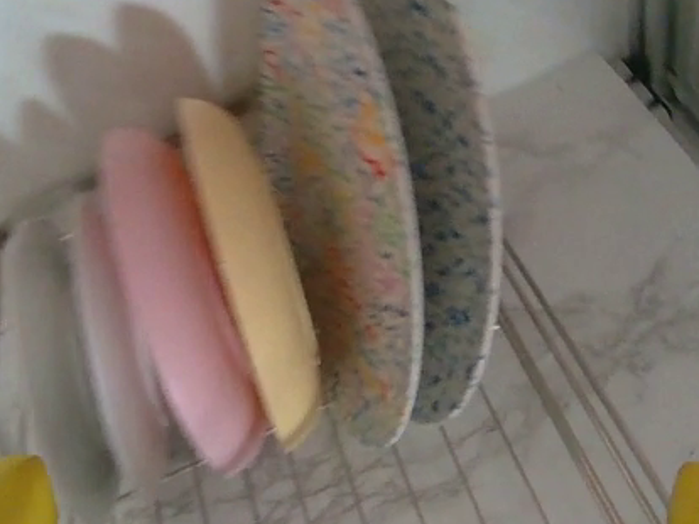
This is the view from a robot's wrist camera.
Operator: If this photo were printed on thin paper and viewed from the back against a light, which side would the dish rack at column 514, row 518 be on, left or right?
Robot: left
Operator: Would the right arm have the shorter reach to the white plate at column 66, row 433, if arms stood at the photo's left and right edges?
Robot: no
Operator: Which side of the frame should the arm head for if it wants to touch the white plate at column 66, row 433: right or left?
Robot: left
